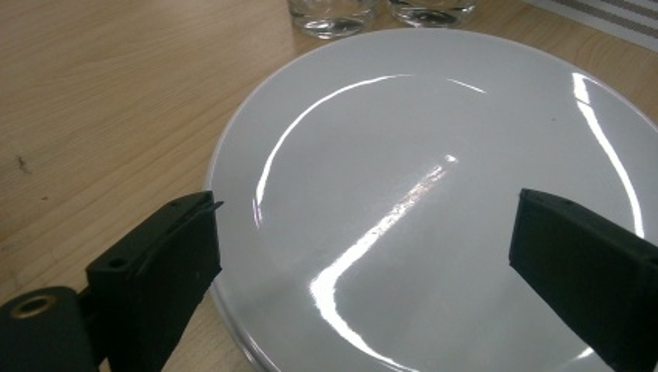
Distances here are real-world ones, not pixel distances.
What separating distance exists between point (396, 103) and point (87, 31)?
9.42 inches

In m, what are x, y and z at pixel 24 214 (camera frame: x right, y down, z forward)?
(-0.153, 0.014, 0.167)

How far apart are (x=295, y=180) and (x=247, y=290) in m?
0.058

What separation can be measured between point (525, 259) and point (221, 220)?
11.0 cm

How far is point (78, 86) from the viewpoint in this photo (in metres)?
0.219

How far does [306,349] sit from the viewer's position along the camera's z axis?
0.115 meters

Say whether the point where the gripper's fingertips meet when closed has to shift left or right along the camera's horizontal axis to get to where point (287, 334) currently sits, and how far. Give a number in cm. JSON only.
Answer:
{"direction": "left", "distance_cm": 2.4}

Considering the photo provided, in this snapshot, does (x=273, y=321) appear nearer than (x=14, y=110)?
Yes

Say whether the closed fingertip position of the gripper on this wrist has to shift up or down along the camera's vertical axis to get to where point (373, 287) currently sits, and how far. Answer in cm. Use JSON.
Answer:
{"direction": "down", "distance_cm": 3.4}

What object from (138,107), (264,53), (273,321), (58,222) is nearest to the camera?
(273,321)

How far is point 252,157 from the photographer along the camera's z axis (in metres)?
0.161

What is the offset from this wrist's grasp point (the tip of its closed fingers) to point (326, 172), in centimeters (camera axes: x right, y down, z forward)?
(-1.1, -1.4, 5.3)

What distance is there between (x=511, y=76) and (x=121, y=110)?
0.751 feet

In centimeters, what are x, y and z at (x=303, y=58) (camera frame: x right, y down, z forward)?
(-1.5, -7.1, 18.6)

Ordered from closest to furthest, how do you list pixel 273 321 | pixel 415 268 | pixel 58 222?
pixel 273 321, pixel 415 268, pixel 58 222

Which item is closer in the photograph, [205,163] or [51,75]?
[205,163]

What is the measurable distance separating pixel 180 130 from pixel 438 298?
0.162 meters

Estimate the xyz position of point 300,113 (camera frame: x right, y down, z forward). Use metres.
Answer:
(-0.016, -0.038, 0.180)

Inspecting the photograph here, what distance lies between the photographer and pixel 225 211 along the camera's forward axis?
14.3cm

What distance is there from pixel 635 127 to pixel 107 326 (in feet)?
0.688

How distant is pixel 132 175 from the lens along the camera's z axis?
178 millimetres

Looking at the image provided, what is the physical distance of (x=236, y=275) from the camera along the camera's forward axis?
127mm

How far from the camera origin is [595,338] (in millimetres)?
70

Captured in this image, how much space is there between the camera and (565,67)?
17.5 cm

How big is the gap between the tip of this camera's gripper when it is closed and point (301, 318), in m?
0.047

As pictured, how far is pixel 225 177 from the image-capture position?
0.150 m
